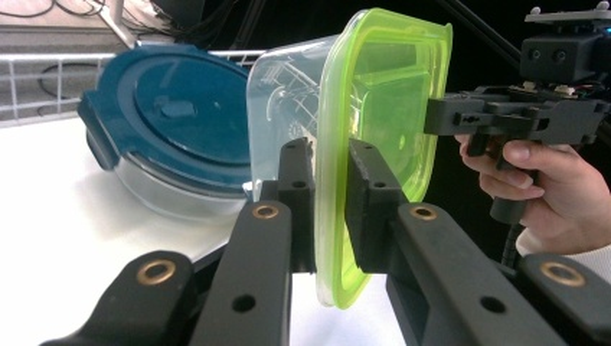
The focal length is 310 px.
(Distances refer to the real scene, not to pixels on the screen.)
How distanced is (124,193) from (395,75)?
0.660ft

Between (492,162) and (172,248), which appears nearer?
(172,248)

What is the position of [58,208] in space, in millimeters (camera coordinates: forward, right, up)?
(196, -157, -22)

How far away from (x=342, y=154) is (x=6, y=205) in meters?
0.21

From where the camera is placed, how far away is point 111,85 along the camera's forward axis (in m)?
0.20

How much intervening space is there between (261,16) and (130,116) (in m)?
1.43

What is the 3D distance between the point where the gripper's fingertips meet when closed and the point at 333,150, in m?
0.01

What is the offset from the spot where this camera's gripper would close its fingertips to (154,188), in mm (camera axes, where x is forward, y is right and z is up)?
(92, -101, -14)

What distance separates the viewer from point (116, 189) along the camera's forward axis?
223 millimetres

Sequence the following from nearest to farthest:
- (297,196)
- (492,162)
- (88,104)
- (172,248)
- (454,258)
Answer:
(454,258), (297,196), (88,104), (172,248), (492,162)

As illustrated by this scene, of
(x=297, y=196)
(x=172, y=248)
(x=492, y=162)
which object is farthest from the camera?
(x=492, y=162)

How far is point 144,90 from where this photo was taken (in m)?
0.21

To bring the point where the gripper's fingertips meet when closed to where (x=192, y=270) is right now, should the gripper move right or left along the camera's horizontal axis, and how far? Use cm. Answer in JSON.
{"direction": "left", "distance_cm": 2.6}

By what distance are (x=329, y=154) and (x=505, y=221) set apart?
0.24 metres

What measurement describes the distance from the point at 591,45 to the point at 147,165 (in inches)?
11.79

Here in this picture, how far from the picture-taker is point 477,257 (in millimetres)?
60

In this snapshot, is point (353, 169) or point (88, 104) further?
point (88, 104)

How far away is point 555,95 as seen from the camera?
22.2 cm

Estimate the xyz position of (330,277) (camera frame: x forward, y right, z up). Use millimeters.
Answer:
(104, 8, -35)

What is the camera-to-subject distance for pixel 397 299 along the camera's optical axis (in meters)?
0.08

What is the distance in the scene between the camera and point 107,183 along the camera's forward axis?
0.22m

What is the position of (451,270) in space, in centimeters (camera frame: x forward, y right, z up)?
(5.7, 2.7, -1.8)

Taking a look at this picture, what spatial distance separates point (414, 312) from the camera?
0.226 feet

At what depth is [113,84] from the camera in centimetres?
19.7

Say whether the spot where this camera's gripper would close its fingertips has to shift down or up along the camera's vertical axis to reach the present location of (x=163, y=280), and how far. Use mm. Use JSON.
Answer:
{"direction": "down", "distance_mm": 24}

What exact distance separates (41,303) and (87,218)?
5.5 centimetres
